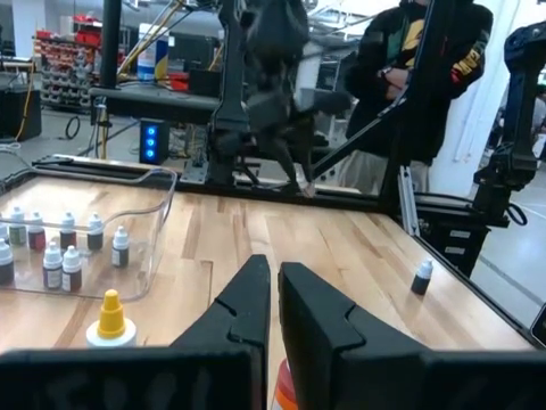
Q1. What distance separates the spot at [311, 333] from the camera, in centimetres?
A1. Maybe 7.2 centimeters.

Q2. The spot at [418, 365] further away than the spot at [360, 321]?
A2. No

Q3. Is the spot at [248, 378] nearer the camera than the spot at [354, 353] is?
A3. Yes

